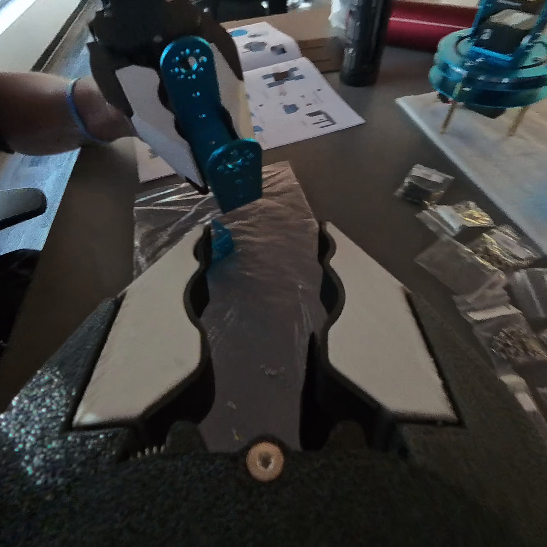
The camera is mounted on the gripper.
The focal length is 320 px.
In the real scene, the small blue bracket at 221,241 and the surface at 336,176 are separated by 6.1 in, point to point.
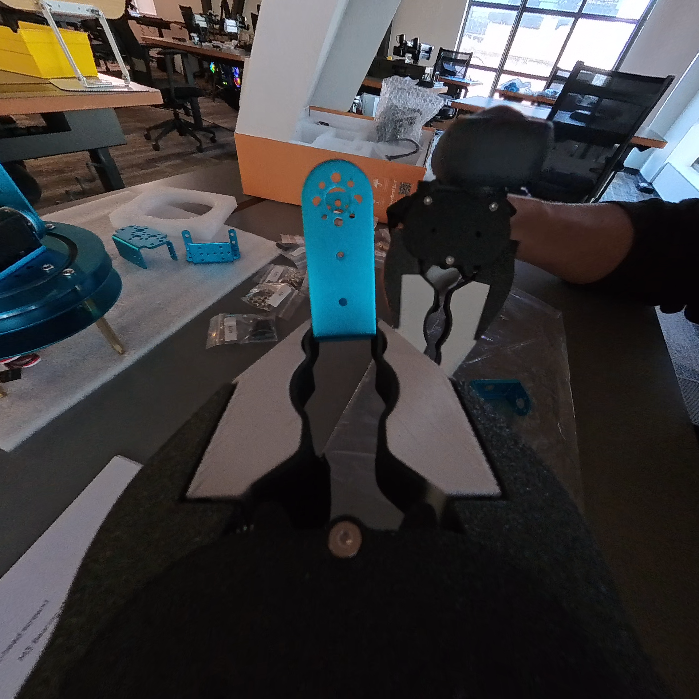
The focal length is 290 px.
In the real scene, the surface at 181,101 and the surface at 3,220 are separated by 139.4 in, point to point.
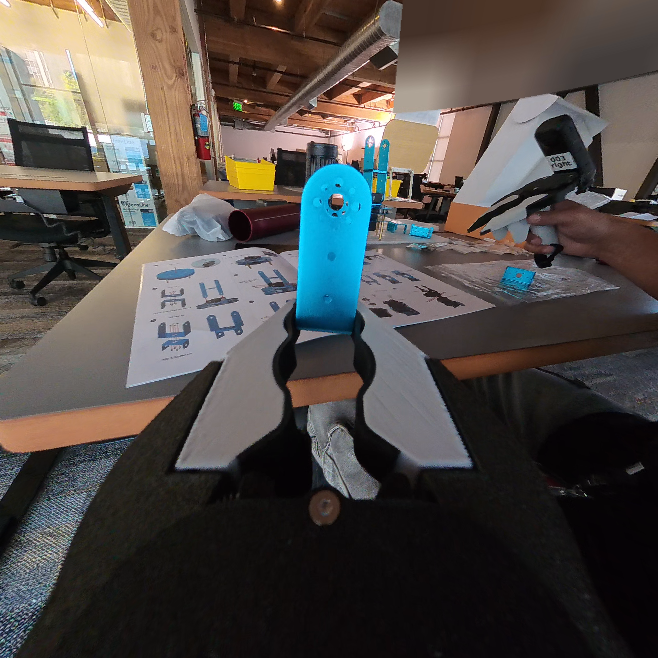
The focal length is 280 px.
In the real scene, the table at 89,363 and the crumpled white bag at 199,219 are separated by 14.7 in, point to point.
